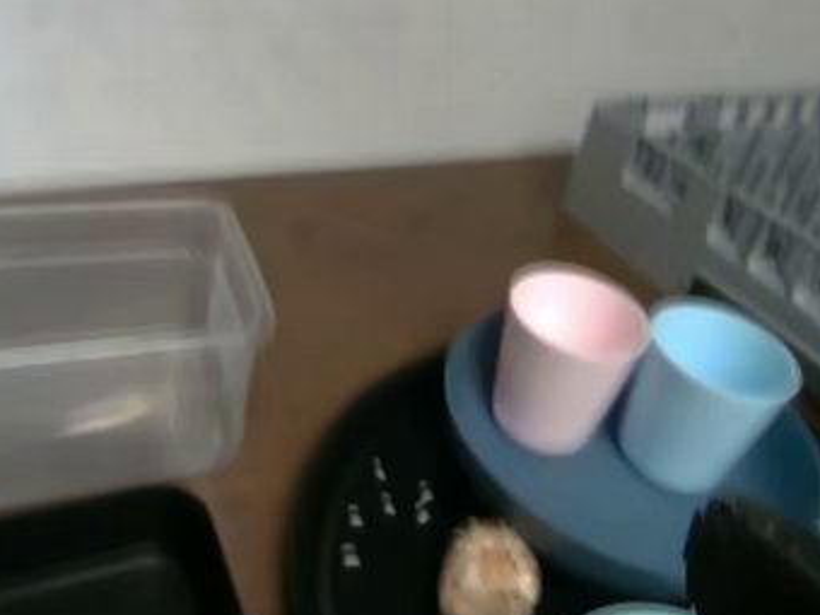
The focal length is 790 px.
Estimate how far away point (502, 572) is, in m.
0.357
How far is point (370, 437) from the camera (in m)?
0.439
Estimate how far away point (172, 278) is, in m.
0.469
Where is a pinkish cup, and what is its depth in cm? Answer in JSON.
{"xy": [575, 324], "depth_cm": 44.8}
